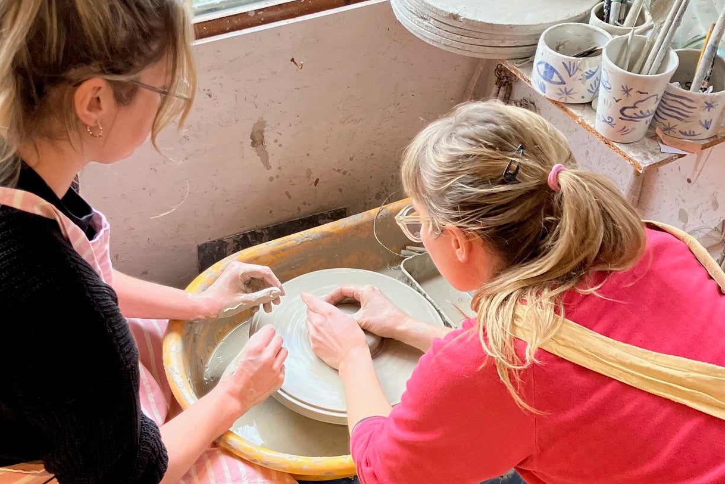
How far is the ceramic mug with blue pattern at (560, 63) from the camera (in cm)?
134.8
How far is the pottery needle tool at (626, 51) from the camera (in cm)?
129.1
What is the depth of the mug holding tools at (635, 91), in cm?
123.4
